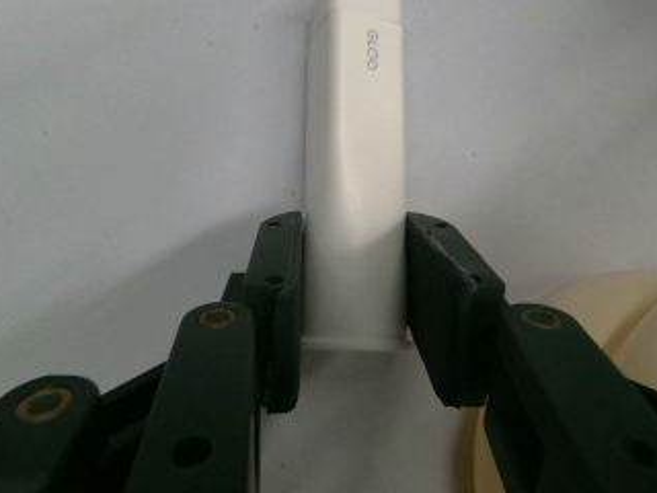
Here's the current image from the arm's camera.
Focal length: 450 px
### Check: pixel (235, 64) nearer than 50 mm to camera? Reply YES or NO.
NO

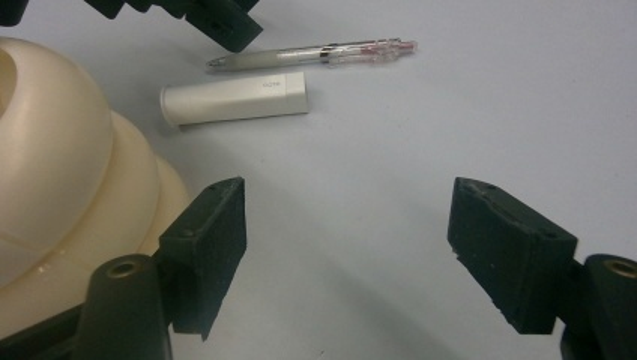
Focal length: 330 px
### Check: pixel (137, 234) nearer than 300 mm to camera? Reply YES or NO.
YES

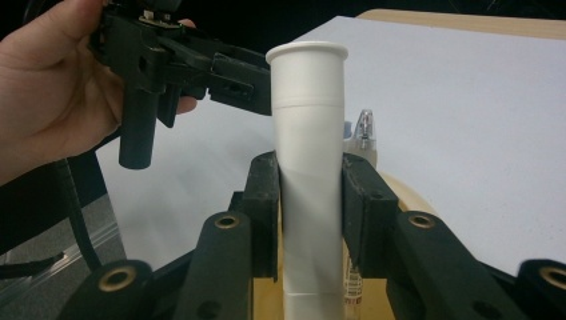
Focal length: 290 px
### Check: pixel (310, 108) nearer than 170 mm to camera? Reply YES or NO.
YES

